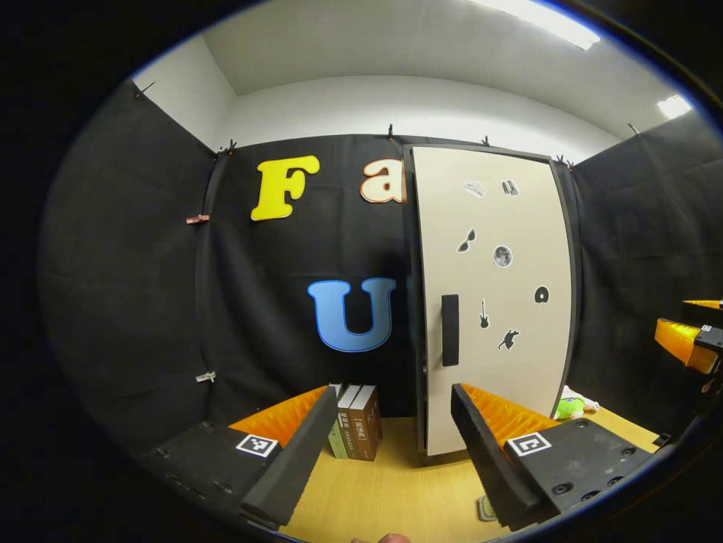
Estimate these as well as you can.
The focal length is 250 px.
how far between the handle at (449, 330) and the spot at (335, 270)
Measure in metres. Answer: Measured in 3D, the distance from the handle at (449, 330) to the spot at (335, 270) is 0.594 m.
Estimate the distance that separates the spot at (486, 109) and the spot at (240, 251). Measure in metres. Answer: The Euclidean distance from the spot at (486, 109) to the spot at (240, 251) measures 1.547 m.
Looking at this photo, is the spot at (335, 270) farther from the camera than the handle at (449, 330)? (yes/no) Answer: Yes.
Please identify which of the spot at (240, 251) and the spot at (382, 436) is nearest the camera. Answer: In the depth comparison of the spot at (240, 251) and the spot at (382, 436), the closer one is the spot at (382, 436).
